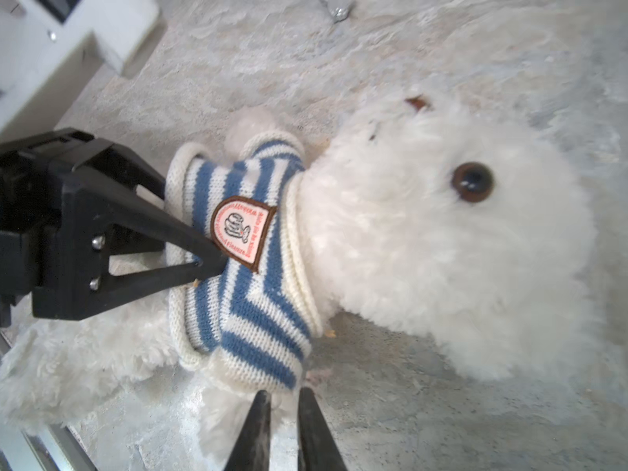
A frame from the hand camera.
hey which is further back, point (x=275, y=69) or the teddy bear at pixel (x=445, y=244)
point (x=275, y=69)
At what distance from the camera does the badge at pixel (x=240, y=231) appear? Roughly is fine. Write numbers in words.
one hundred thirty-five millimetres
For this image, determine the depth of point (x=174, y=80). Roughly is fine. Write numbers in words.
three hundred thirty-two millimetres
